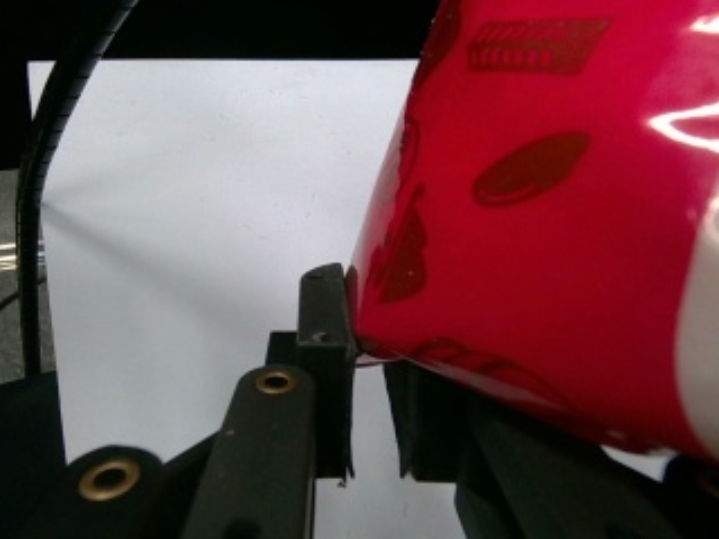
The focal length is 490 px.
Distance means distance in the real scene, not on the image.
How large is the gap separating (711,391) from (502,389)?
0.021 meters

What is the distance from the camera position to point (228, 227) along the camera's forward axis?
25.2cm

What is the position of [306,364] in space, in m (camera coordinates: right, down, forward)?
(-0.008, 0.015, 0.076)

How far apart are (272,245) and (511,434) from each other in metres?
0.198

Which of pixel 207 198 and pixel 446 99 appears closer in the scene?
pixel 446 99

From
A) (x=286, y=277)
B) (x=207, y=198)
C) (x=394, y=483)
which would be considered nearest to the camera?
(x=394, y=483)

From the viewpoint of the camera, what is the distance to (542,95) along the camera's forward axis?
0.181ft

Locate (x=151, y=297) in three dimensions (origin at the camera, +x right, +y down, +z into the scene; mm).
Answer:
(-92, 12, 209)

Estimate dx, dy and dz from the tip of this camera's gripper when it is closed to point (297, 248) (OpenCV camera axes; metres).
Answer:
(-0.031, -0.017, 0.138)

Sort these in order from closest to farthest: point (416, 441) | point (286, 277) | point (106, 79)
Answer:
point (416, 441) → point (286, 277) → point (106, 79)

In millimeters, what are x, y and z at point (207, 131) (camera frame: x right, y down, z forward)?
(-100, -91, 314)

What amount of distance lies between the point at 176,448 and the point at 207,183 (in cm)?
15.9

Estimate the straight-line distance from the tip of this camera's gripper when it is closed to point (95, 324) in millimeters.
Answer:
136

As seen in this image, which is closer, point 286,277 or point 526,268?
point 526,268

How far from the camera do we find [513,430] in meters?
0.064

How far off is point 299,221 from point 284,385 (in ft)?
0.654

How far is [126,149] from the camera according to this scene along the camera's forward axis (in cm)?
28.4

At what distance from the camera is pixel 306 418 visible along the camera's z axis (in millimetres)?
63

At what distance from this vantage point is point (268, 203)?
27.2 cm

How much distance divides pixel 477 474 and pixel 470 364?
0.018 metres

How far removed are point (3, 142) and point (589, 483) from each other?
115.7 centimetres

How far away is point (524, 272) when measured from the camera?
5.8 centimetres

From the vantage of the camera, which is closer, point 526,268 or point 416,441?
point 526,268

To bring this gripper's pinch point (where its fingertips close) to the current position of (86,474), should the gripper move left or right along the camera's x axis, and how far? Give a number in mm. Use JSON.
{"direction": "left", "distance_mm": 30}

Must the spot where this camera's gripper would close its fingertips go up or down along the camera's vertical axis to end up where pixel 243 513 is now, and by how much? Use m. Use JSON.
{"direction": "down", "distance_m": 0.018}

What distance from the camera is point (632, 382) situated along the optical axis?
0.182 feet

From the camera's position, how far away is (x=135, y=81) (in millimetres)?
342
